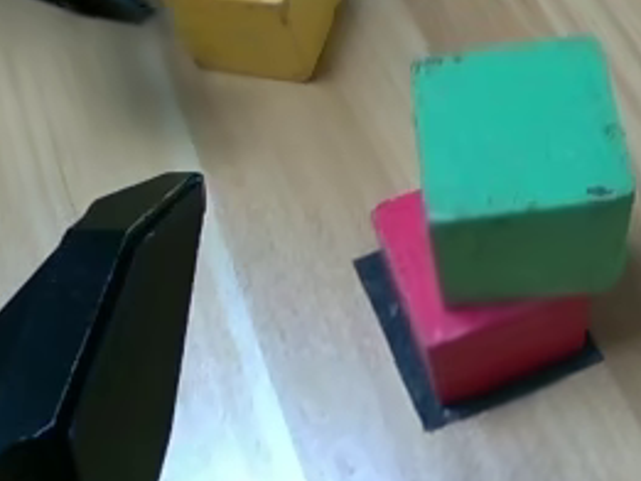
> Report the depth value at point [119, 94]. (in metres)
Depth: 0.316 metres.
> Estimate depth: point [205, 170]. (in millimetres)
Depth: 296 millimetres.
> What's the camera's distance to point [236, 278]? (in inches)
That's 10.9 inches.
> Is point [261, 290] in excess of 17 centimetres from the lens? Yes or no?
Yes
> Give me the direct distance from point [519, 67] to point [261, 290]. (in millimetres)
106 millimetres or so.
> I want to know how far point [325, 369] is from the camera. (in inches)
10.2 inches or so.
